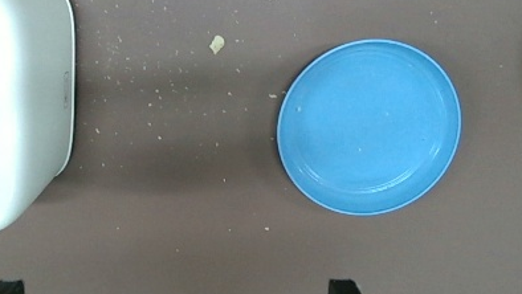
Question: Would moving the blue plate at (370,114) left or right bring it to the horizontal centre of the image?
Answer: Left.

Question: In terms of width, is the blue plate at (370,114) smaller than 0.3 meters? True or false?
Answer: True.

